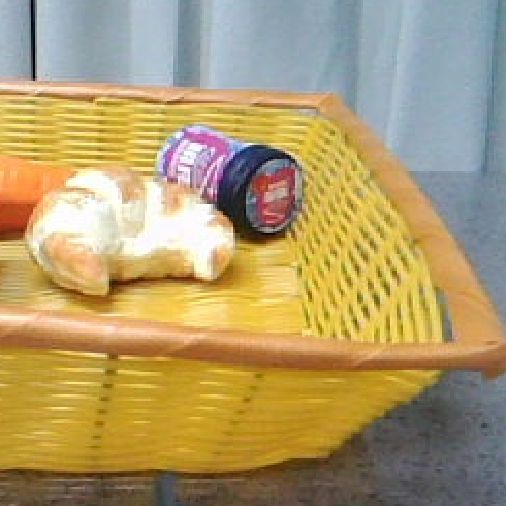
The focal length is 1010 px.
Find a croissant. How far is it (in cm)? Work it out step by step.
Position in the image: (114, 224)
Endpoints: (28, 241), (224, 214)
Span in pixels = √((224 − 28)² + (241 − 214)²) = 198 px
Real span ≈ 9.5 cm
Depth = focal length × real span / span in pixels = 1010 × 9.5 / 198 = 48.5 cm
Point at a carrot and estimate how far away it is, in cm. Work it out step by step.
Position in the image: (13, 182)
Endpoints: (19, 230), (26, 160)
Span in pixels = √((26 − 19)² + (230 − 160)²) = 70 px
Real span ≈ 3.7 cm
Depth = focal length × real span / span in pixels = 1010 × 3.7 / 70 = 53.4 cm
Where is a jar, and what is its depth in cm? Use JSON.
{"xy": [246, 180], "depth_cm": 52.4}
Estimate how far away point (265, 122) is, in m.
0.619
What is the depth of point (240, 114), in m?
0.618
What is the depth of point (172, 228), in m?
0.484
